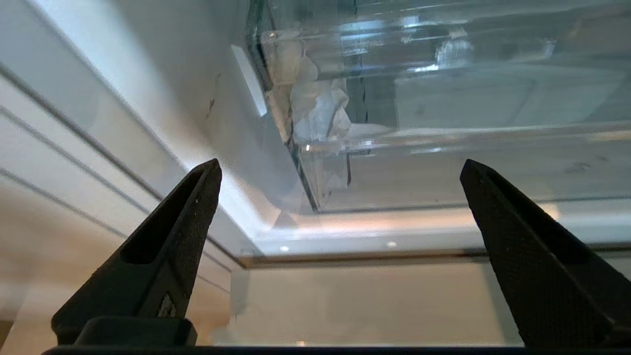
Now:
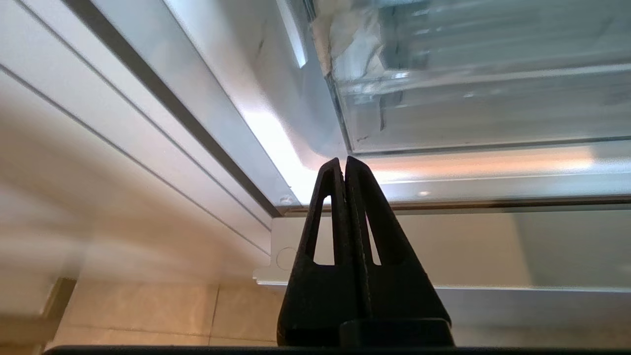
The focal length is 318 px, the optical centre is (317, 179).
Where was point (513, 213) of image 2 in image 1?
[481, 262]
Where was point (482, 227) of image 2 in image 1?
[452, 281]
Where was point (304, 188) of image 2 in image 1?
[266, 242]
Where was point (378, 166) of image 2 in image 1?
[347, 221]
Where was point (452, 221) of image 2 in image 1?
[422, 274]
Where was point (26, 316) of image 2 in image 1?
out of view
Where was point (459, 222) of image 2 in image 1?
[429, 275]
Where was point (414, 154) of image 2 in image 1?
[382, 208]
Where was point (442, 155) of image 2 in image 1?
[411, 210]
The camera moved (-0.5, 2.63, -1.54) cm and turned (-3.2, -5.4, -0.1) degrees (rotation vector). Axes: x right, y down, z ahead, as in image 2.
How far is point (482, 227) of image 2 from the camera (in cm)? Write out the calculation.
Match in image 1: (452, 281)
Lens distortion: small
Without the rotation = (452, 281) rotated by (3.2, 5.4, 0.1) degrees = (486, 266)
Disparity in y = 266 - 227 = 39 px
Pixels from centre = 266 - 179 = 87 px
Depth = (focal length * move down - pixels from centre * move ahead) / disparity = (318 * 2.63 - 87 * (-1.54)) / 39 = (836.34 - (-133.98)) / 39 = 970.32 / 39 = 24.9 cm
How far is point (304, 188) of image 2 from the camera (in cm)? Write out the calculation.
Match in image 1: (266, 242)
Lens distortion: small
Without the rotation = (266, 242) rotated by (3.2, 5.4, 0.1) degrees = (297, 223)
Disparity in y = 223 - 188 = 35 px
Pixels from centre = 223 - 179 = 44 px
Depth = (focal length * move down - pixels from centre * move ahead) / disparity = (318 * 2.63 - 44 * (-1.54)) / 35 = (836.34 - (-67.76)) / 35 = 904.1 / 35 = 25.8 cm
